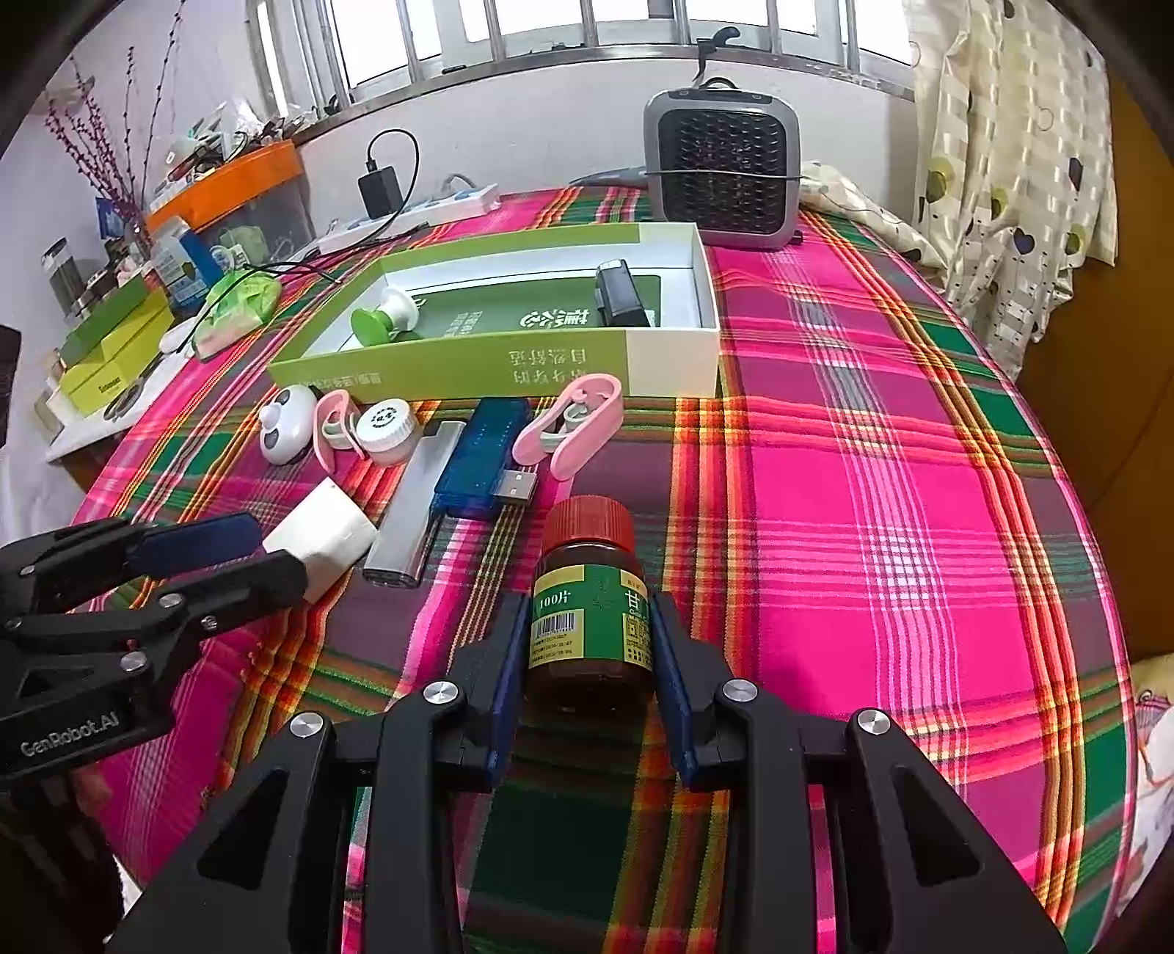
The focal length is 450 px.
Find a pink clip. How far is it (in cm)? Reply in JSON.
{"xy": [588, 409], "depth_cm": 17.4}
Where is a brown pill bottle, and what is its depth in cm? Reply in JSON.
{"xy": [588, 610], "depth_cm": 9.9}
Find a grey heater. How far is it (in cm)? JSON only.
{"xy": [719, 150], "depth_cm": 24.1}
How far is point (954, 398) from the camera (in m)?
0.173
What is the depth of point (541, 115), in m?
0.500
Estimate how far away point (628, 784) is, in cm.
9.9
